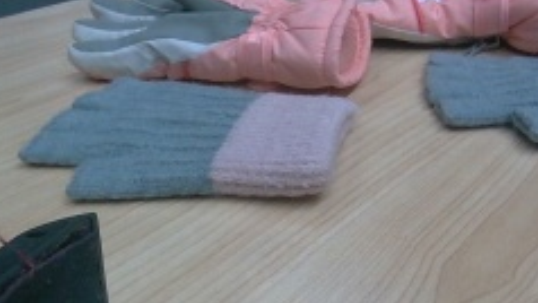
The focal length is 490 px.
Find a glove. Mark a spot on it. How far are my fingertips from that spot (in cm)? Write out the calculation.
Where the fingertips would meet: pixel (342, 250), depth ≈ 11.4 cm
Glove: pixel (159, 139), depth ≈ 23.8 cm
Ahead = object depth − fingertip depth = 23.8 − 11.4 = 12.4 cm
Right of the fingertips ≈ -7.8 cm
Down from the fingertips ≈ -4.6 cm
Straight-line distance = √(ahead² + right² + down²) = √(12.4² + (-7.8)² + (-4.6)²) = 15.4 cm
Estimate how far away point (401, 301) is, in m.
0.168
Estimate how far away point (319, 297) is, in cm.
17.0
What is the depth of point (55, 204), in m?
0.217
